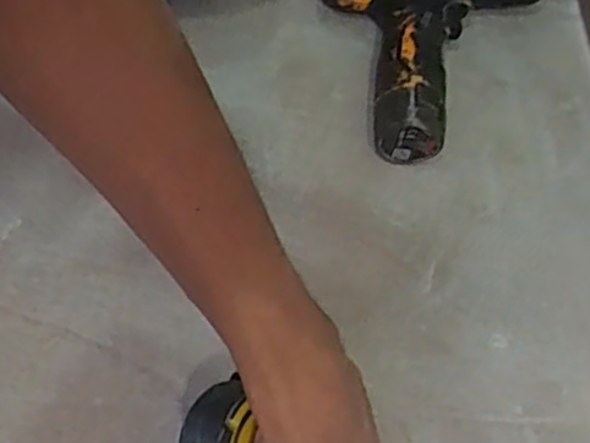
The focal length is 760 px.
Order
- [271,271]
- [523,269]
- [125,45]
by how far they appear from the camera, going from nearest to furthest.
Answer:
1. [125,45]
2. [271,271]
3. [523,269]

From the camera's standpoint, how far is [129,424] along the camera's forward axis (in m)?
0.449

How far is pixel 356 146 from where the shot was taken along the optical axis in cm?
55.2

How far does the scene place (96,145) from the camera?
0.921 feet

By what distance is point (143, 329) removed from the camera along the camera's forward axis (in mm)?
474

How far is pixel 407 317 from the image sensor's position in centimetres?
49.4

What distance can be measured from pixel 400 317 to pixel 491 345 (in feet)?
0.196

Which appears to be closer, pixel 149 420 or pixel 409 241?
pixel 149 420

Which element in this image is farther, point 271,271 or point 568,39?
point 568,39

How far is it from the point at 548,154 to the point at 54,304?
365 millimetres

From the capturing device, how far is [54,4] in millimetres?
248

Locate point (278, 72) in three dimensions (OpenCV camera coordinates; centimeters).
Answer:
(-1.3, -11.5, 58.4)

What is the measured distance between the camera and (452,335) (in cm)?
49.2

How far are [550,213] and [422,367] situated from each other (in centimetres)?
14.7

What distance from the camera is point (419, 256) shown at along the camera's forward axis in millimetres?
513

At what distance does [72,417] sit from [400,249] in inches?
9.29

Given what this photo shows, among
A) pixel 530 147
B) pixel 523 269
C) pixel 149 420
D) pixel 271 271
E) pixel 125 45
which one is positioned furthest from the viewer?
pixel 530 147

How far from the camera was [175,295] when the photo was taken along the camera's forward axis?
1.589 ft

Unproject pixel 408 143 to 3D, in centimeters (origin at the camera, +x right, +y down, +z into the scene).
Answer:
(7.8, -5.4, 52.9)

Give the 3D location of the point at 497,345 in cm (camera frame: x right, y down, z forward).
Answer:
(12.9, 7.9, 49.0)

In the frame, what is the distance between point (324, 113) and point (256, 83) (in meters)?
0.058

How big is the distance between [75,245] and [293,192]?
153 millimetres

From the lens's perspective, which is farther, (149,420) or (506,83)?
(506,83)
